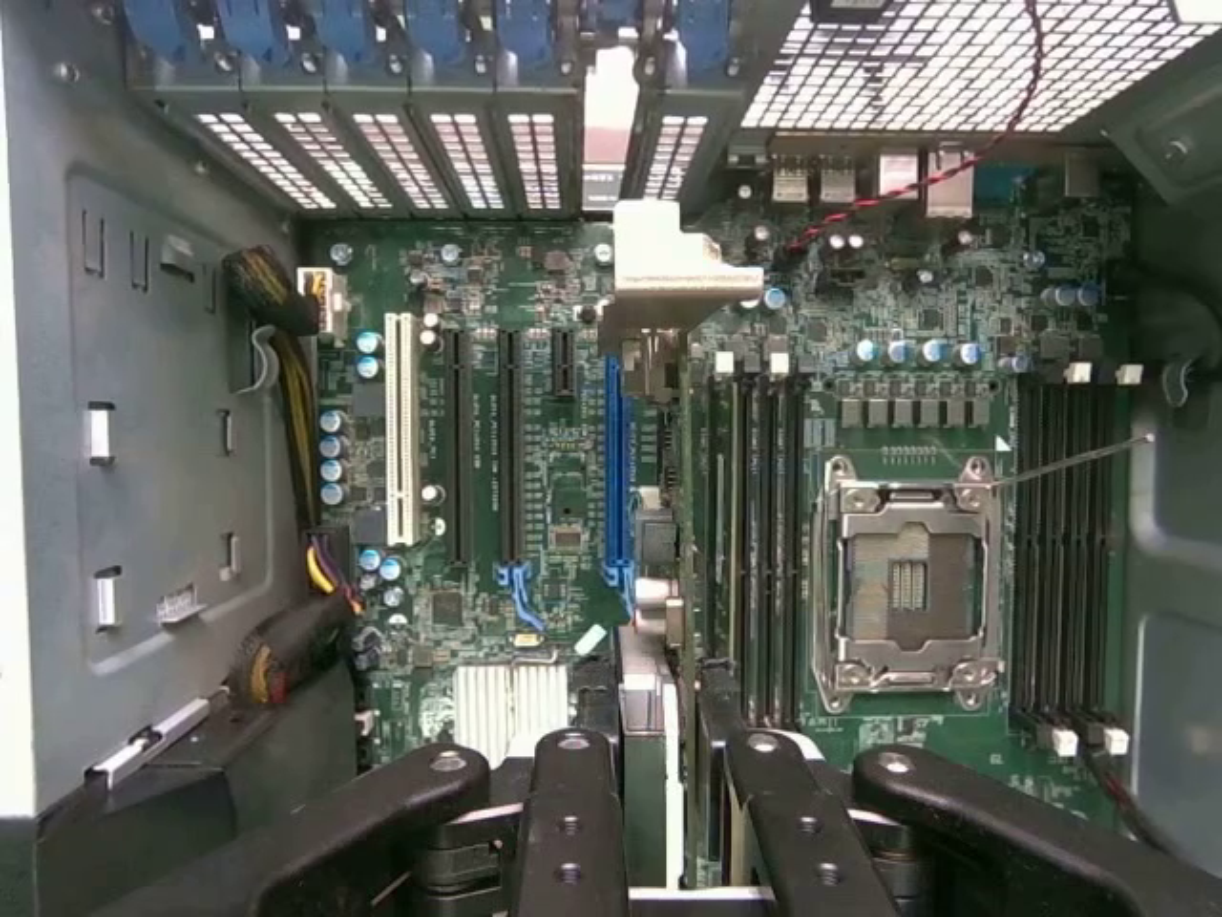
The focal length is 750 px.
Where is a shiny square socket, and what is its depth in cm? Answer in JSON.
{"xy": [907, 575], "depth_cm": 29.7}
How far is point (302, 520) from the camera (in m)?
0.285
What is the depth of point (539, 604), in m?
0.294
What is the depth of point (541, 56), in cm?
17.6
